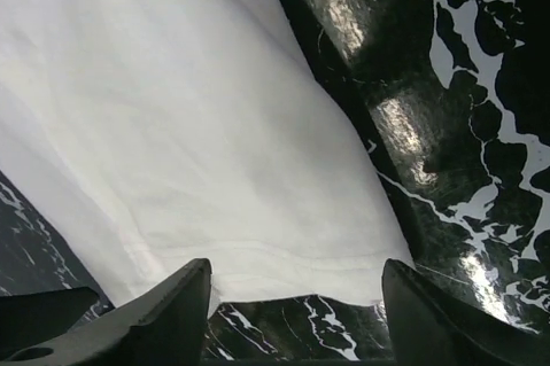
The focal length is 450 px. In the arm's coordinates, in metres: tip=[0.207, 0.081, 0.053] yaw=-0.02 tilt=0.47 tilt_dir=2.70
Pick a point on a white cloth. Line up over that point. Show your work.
White cloth: at (124, 69)
Spot straight below the gripper: (333, 210)
Offset right in the picture: about -0.098 m
Offset up in the picture: about 0.038 m
Picture right, in the arm's axes = (cos(yaw), sin(yaw)) = (cos(-0.02), sin(-0.02)) = (1.000, -0.020)
Picture up, in the arm's axes = (-sin(yaw), cos(yaw)) = (0.020, 1.000)
Move = offset right * picture right + offset up * picture up = -0.098 * (1.000, -0.020) + 0.038 * (0.020, 1.000) = (-0.097, 0.040) m
Goal = tip + move = (0.207, 0.081) + (-0.097, 0.040) = (0.110, 0.121) m
Length of the move = sqrt((-0.097)^2 + 0.040^2) = 0.105 m
Lined up before moving (within 0.02 m)? 0.105 >= 0.02, so no
